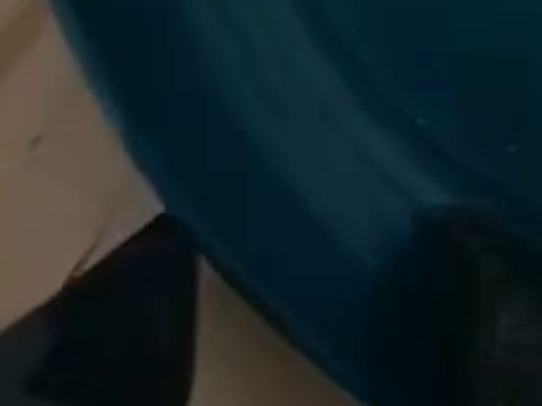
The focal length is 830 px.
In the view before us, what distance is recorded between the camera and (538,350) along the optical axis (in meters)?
0.08

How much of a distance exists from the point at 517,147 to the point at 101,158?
2.02 inches

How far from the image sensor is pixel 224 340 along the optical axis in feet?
0.34

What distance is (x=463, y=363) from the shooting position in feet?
0.32

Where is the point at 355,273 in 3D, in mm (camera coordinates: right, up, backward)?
(10, -8, -98)

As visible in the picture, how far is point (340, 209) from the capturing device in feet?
0.33

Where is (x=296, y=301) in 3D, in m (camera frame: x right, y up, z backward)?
(0.003, -0.011, -0.095)

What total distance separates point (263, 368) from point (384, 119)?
1.31 inches

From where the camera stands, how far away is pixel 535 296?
0.08 m

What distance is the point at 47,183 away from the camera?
0.10 meters

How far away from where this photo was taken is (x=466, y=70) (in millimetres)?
102

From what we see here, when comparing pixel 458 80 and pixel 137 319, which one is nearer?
pixel 137 319

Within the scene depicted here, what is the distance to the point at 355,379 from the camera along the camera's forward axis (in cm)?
9.4

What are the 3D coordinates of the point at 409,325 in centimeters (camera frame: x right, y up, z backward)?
(1.6, -1.4, -9.8)

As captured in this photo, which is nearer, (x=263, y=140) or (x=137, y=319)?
(x=137, y=319)

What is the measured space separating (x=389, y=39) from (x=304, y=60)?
1.1 centimetres

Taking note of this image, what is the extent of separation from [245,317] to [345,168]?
0.02 metres

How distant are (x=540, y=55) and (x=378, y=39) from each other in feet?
0.07

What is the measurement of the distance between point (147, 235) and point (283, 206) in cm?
1.6

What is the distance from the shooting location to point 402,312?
0.324 ft

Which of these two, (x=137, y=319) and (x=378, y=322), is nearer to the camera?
(x=137, y=319)
